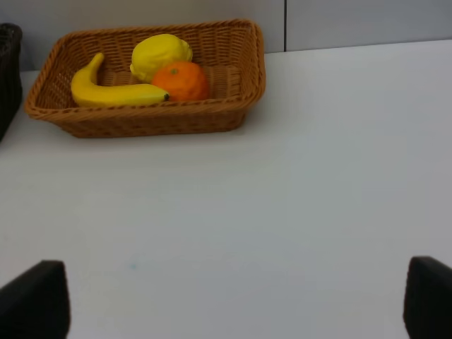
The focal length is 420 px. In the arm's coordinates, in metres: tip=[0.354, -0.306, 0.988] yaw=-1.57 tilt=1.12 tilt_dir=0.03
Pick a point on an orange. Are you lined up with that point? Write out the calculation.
Orange: pixel (182, 80)
Going straight down, the gripper lands: below the picture
Gap right in the picture ≈ -0.069 m
Gap up in the picture ≈ 0.382 m
Picture right, in the arm's axes = (cos(yaw), sin(yaw)) = (cos(-1.57), sin(-1.57)) = (0.001, -1.000)
Picture up, in the arm's axes = (-sin(yaw), cos(yaw)) = (1.000, 0.001)
Move = gap right × picture right + gap up × picture up = -0.069 × (0.001, -1.000) + 0.382 × (1.000, 0.001) = (0.382, 0.069) m
New position = tip + move = (0.354, -0.306) + (0.382, 0.069) = (0.736, -0.237) m
Length of the move = √(0.382² + 0.069²) = 0.388 m
Lined up (within 0.02 m)? 0.388 ≥ 0.02, so no
